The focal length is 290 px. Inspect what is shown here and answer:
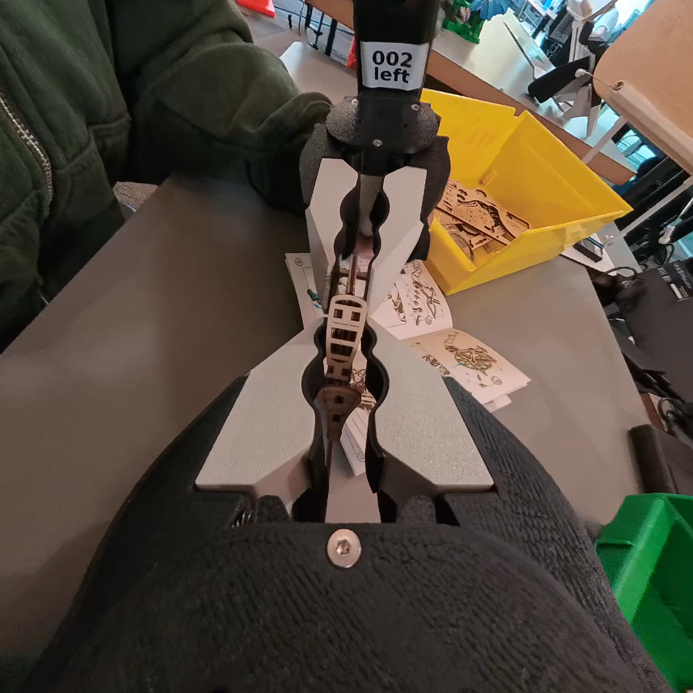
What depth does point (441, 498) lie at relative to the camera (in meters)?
0.062

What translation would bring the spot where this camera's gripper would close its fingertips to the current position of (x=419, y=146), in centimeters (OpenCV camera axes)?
(4.6, -11.0, 2.7)

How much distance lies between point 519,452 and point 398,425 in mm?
29

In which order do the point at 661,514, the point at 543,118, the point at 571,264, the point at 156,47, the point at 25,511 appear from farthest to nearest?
the point at 543,118 → the point at 571,264 → the point at 156,47 → the point at 661,514 → the point at 25,511

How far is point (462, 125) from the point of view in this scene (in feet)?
1.258

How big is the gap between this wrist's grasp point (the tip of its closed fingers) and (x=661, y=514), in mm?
266

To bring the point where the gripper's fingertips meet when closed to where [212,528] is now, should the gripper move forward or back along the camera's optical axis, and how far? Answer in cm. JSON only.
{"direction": "back", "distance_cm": 9.7}

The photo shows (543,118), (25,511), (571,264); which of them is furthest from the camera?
(543,118)

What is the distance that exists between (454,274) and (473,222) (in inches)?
5.91

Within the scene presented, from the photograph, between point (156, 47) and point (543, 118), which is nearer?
point (156, 47)

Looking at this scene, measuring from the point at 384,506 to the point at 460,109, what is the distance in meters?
0.450

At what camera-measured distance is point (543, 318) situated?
36.9 cm

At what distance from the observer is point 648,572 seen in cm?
18.1

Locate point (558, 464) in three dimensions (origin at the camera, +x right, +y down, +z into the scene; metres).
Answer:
(0.192, 0.107, 0.264)

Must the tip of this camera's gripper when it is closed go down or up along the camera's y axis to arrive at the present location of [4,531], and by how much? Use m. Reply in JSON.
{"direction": "down", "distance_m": 0.098}

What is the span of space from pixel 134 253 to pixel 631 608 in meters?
0.392

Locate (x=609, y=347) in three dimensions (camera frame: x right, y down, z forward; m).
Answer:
(0.353, 0.001, 0.391)

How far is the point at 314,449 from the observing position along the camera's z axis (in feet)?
0.238

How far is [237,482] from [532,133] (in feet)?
1.909

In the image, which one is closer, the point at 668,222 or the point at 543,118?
the point at 543,118

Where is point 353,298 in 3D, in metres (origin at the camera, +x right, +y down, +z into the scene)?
(0.002, -0.018, 0.107)

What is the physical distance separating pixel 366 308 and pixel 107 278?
0.660 feet

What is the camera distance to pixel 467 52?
24.32 inches

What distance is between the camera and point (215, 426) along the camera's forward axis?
0.256 feet

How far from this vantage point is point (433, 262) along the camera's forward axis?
0.302 metres

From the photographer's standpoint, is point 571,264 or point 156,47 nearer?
point 156,47

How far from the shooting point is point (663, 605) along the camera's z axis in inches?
8.97
